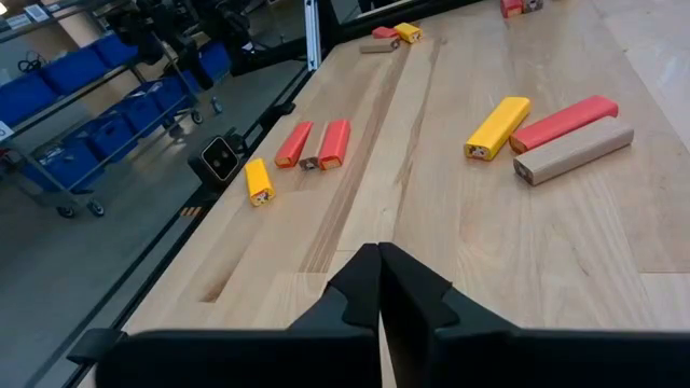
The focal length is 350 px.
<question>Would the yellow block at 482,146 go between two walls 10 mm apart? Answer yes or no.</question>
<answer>No.</answer>
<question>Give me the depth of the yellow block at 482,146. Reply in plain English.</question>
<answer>The depth is 281 mm.</answer>
